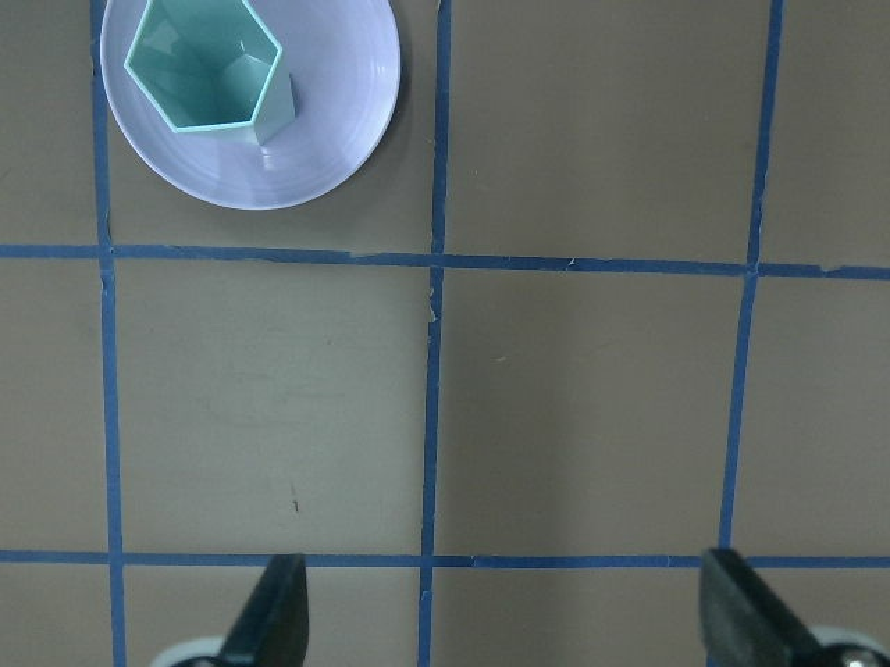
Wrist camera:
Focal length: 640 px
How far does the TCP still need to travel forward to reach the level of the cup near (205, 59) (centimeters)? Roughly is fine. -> 29 cm
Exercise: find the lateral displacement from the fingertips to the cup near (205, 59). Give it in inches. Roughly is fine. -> 7 in to the left
